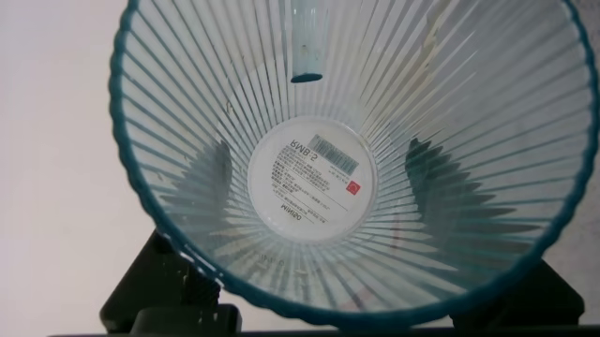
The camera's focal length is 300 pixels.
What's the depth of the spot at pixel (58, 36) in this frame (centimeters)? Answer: Close to 25.4 centimeters.
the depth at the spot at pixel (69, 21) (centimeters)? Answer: 25.6 centimeters, roughly.
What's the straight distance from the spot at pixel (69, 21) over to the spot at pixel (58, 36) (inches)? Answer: approx 0.6 inches
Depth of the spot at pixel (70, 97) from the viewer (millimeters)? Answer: About 248 millimeters from the camera.
